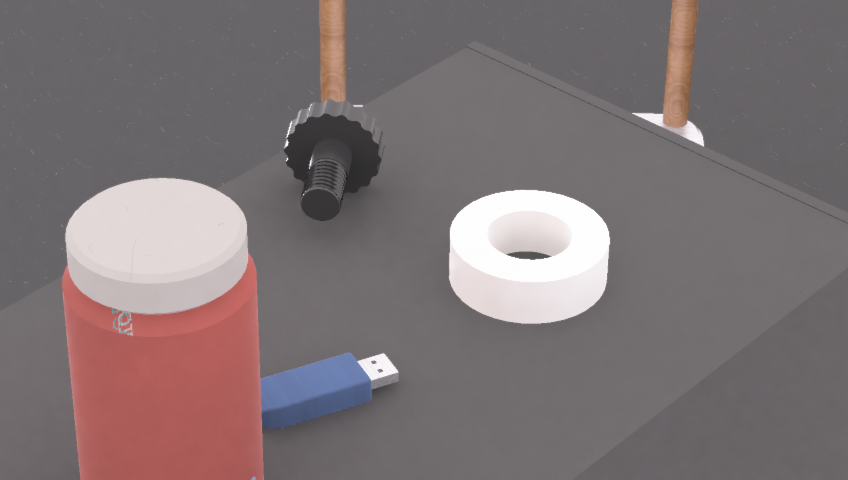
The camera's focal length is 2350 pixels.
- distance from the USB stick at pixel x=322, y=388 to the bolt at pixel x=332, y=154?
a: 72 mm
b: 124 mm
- b
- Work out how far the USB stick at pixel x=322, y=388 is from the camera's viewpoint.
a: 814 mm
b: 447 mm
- a
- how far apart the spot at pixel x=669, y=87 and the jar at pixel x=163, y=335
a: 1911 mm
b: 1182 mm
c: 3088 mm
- a
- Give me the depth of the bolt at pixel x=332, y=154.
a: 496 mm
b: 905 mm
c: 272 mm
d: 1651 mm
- b
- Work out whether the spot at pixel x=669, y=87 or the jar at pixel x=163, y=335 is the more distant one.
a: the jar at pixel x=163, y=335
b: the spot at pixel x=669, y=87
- b
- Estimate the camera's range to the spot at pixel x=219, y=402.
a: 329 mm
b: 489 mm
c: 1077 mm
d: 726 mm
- d
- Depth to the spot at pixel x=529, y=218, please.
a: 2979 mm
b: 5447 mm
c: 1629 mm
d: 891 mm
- d
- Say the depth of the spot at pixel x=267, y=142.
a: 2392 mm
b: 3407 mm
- b
